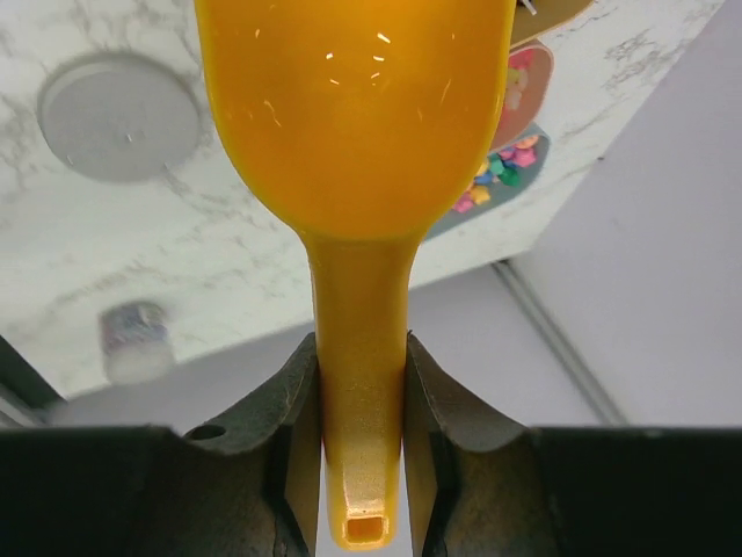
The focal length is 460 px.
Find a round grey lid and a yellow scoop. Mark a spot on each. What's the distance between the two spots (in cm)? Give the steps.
Round grey lid: pixel (117, 113), depth ~ 25.8 cm
Yellow scoop: pixel (356, 109), depth ~ 8.4 cm
Difference across the image ~ 15.6 cm
Depth difference = 25.8 - 8.4 = 17.4 cm
Total distance = sqrt(difference across the image**2 + depth difference**2) = sqrt(15.6**2 + 17.4**2) = 23.4 cm
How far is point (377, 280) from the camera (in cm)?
9.9
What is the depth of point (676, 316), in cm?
58.1
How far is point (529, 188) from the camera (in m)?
0.59
